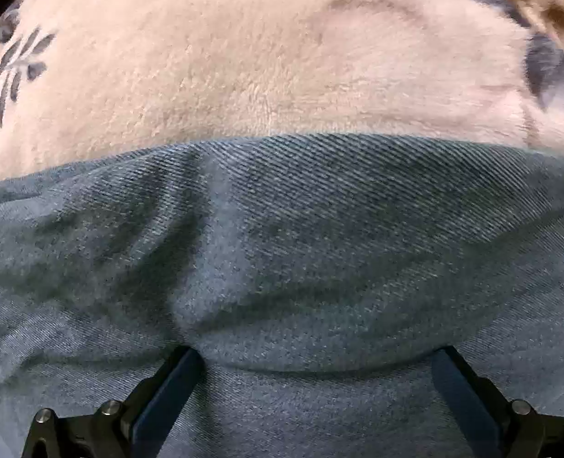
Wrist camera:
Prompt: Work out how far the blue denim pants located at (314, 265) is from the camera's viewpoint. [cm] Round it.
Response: Approximately 9cm

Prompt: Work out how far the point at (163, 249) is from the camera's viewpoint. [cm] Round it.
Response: Approximately 9cm

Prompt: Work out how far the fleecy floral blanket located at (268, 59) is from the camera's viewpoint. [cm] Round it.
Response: Approximately 10cm

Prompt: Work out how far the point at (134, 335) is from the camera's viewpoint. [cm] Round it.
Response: Approximately 10cm

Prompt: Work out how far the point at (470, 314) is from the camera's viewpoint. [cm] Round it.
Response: Approximately 9cm

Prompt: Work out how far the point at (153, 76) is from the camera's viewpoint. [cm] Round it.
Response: Approximately 10cm

